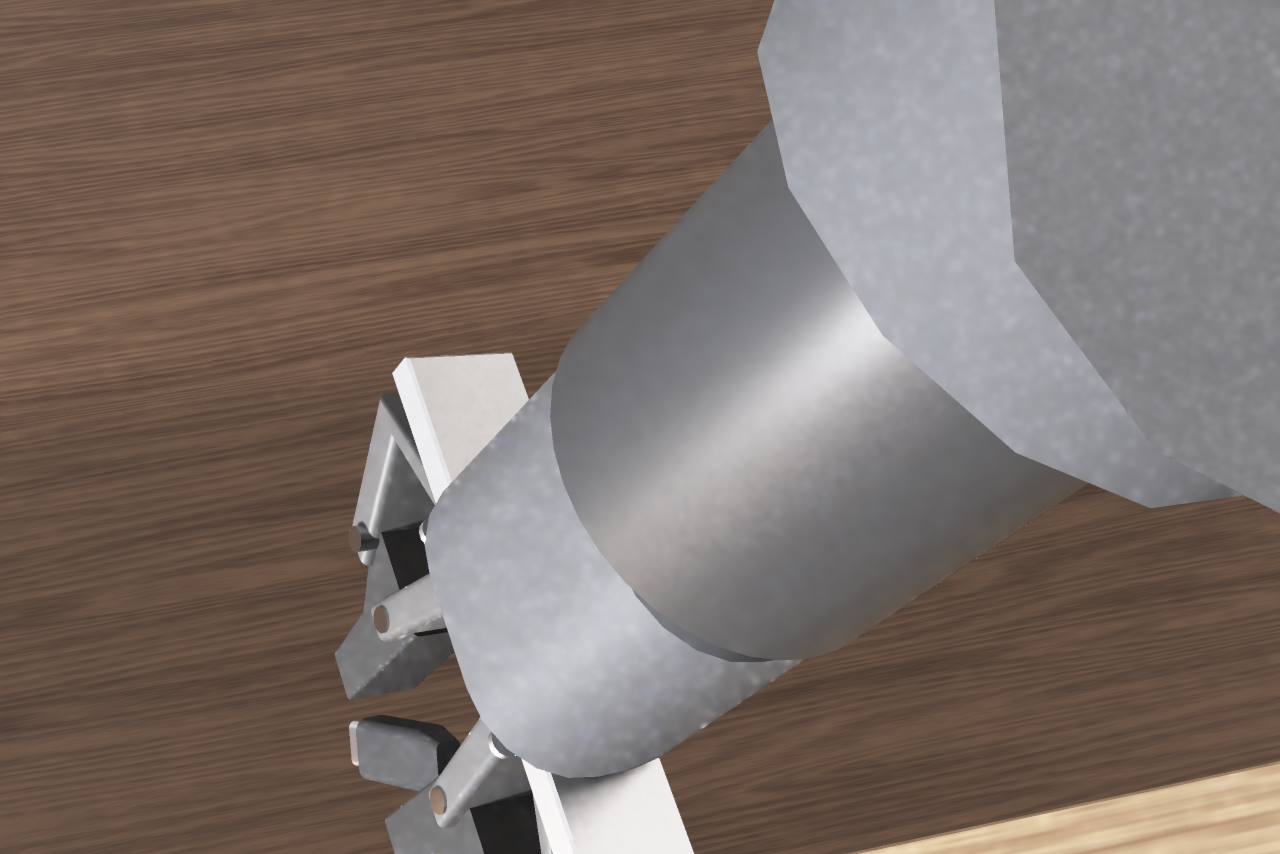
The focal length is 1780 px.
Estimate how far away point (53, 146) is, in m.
2.059
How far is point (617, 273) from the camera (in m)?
1.914
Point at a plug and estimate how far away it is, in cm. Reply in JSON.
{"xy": [401, 750], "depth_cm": 30.7}
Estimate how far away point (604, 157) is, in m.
2.050
